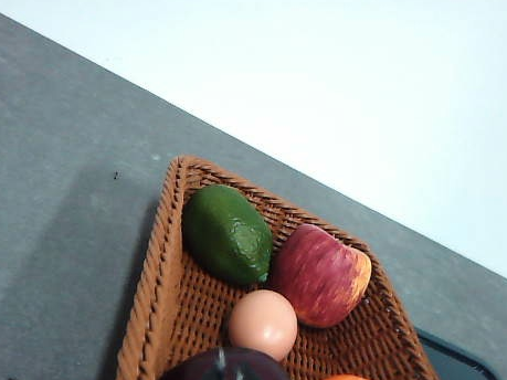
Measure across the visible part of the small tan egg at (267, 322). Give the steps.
Real size ≈ 4.3 cm
Edge pixels: (232, 310), (297, 334)
Size in the image = √((297 - 232)² + (334 - 310)²) = 69 px
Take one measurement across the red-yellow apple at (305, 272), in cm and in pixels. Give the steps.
Real size ≈ 7.0 cm
Edge pixels: (275, 255), (358, 303)
Size in the image = √((358 - 275)² + (303 - 255)²) = 96 px
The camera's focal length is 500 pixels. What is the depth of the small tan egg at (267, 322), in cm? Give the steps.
Distance = focal length × real size / size in the image = 500 × 4.3 / 69 = 31.2 cm
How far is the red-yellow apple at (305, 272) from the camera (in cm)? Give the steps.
Distance = focal length × real size / size in the image = 500 × 7.0 / 96 = 36.5 cm
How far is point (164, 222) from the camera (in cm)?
29.8
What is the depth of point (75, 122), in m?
0.500
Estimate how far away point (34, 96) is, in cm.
49.7
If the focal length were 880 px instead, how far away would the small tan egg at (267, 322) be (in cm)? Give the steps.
Distance = focal length × real size / size in the image = 880 × 4.3 / 69 = 54.8 cm
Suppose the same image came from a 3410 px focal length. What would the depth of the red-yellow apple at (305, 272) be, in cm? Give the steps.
Distance = focal length × real size / size in the image = 3410 × 7.0 / 96 = 248.6 cm
